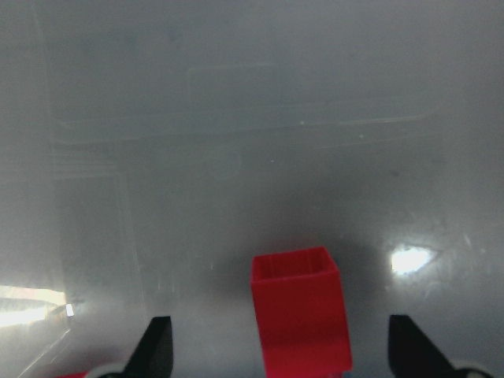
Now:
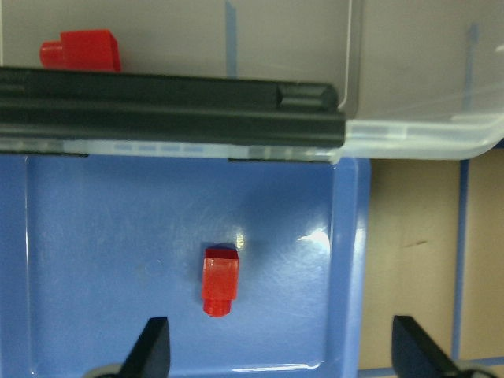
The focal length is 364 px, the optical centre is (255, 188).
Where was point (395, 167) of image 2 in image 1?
out of view
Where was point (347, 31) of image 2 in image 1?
out of view
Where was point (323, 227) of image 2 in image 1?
out of view
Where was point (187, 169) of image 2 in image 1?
out of view
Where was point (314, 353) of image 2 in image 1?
out of view
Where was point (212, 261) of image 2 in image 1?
out of view
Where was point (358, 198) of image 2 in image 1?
out of view
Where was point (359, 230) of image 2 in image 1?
out of view
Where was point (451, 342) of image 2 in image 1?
out of view
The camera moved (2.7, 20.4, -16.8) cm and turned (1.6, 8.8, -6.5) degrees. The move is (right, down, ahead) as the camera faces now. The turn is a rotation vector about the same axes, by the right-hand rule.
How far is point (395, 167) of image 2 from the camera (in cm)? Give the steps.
Same point in image 1: out of view, so can't triangulate
Depth by eye ≈ 36.6 cm
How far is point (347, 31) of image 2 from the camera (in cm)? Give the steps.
Same point in image 1: out of view, so can't triangulate
Depth by eye ≈ 34.7 cm
